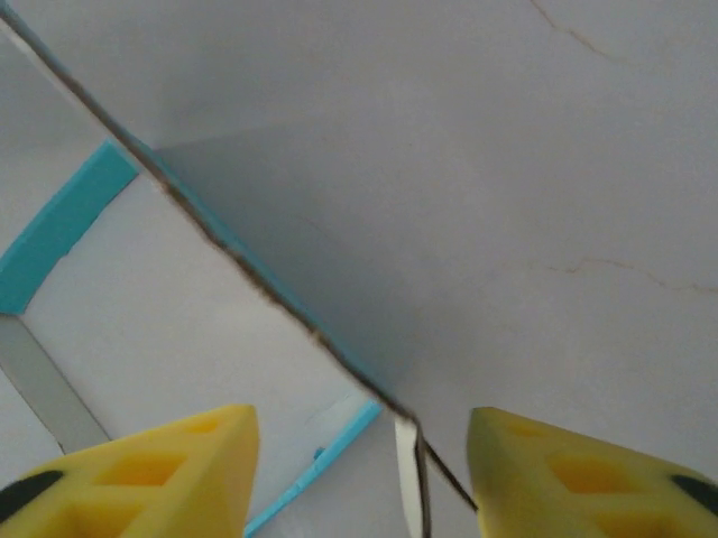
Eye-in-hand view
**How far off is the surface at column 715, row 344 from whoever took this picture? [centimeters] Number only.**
19

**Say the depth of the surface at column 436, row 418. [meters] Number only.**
0.21

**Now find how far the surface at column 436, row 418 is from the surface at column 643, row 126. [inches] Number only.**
7

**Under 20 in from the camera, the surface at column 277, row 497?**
yep

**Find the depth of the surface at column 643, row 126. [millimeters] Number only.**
210

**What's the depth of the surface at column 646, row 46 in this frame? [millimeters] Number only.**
214

